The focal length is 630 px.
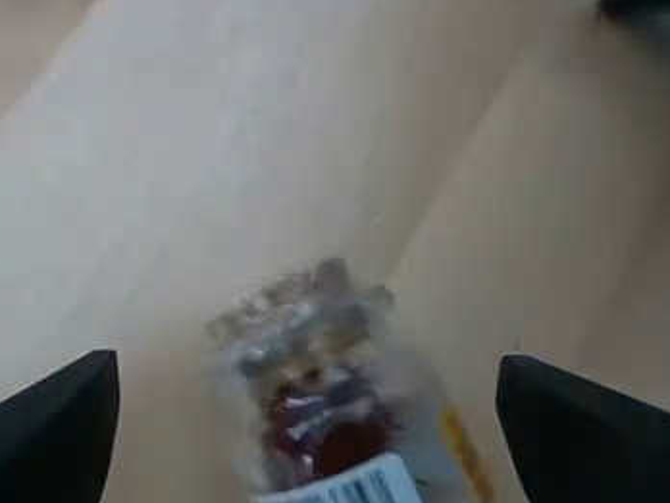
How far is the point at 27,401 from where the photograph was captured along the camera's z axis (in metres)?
0.077

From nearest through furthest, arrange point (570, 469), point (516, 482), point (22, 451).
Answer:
point (22, 451), point (570, 469), point (516, 482)

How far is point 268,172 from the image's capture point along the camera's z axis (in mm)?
142

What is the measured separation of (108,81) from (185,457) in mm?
85

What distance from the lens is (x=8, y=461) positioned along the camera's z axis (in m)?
0.062

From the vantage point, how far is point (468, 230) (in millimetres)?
151

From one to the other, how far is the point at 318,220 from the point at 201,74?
44mm

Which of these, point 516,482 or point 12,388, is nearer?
point 12,388

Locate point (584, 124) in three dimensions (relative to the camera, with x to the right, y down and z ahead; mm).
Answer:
(59, -31, 163)

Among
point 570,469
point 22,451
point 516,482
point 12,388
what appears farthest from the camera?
point 516,482

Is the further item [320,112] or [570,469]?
[320,112]

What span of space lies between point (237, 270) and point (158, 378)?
0.029 metres

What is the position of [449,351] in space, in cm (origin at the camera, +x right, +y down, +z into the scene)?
(2.5, 2.2, 14.4)

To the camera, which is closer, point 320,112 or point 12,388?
point 12,388

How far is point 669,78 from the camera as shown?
0.561ft

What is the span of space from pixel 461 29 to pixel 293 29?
4.1 cm

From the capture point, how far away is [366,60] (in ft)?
0.502

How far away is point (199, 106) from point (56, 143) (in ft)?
0.109

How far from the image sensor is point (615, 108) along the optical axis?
0.166 meters

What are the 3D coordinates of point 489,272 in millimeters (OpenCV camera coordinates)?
(35, 5, 150)

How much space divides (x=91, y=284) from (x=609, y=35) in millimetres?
141

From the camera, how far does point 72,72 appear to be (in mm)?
136

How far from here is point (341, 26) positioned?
6.03 inches
